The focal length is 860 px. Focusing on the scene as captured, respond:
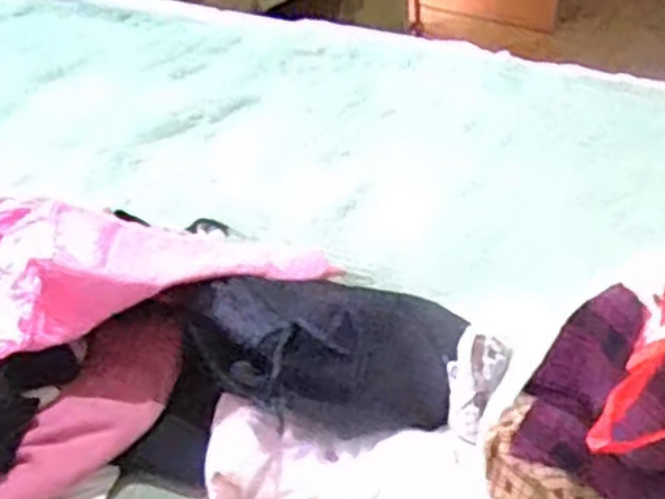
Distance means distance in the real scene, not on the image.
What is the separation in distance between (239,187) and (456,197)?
302 mm

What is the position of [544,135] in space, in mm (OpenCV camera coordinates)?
(303, -163, 1209)

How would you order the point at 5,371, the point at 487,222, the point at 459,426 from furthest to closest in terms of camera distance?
the point at 487,222 > the point at 5,371 > the point at 459,426

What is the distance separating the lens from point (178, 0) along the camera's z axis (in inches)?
78.71

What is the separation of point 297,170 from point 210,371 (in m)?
0.496

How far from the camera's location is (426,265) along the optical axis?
3.320 ft

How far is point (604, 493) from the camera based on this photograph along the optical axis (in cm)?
56.9

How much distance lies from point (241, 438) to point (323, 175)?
21.84 inches

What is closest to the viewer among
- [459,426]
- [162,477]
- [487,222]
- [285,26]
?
[459,426]

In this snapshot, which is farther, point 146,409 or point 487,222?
point 487,222

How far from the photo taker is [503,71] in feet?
4.809

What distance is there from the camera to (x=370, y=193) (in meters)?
1.162

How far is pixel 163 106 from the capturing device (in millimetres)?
1414

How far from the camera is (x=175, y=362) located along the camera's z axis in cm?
82.5

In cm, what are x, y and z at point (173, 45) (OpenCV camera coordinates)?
(-27.3, -35.7, 160.4)

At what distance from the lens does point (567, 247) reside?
1013 mm

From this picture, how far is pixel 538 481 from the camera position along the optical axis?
572mm

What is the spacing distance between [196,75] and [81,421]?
0.842m

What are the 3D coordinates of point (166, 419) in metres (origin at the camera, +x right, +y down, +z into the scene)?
(-0.150, 0.158, 0.806)

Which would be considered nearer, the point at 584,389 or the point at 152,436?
the point at 584,389

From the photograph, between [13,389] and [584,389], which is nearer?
[584,389]

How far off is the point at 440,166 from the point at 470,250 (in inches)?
7.71

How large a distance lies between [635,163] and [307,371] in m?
0.615
